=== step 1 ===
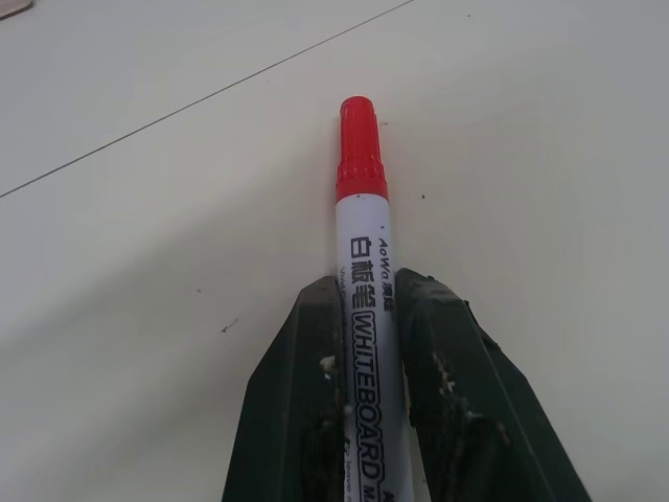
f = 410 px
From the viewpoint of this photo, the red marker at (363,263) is 9.7 cm away.
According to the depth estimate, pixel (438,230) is 11.8 cm from the camera.
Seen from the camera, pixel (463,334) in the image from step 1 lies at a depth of 7.0 cm.
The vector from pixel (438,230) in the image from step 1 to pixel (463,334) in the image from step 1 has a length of 5.2 cm.
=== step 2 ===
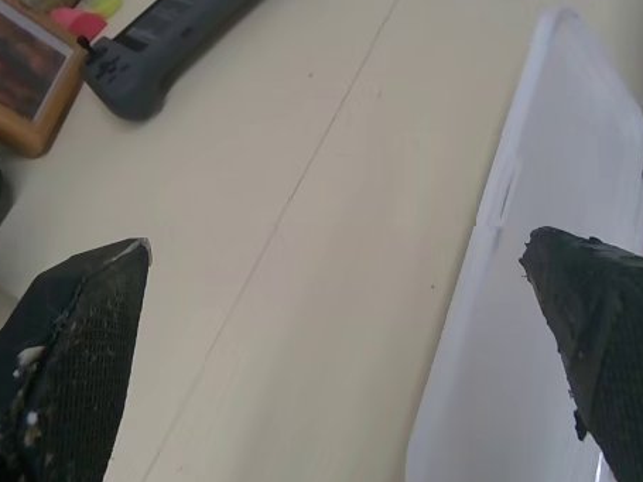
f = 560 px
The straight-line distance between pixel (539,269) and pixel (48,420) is 8.1 cm.
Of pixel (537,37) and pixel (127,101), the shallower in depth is pixel (537,37).
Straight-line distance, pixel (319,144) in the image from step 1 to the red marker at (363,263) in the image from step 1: 5.2 cm.
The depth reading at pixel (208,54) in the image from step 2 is 51.6 cm.
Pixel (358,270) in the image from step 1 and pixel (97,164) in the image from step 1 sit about 9.7 cm from each other.
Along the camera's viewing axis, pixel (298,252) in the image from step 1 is 11.6 cm out.
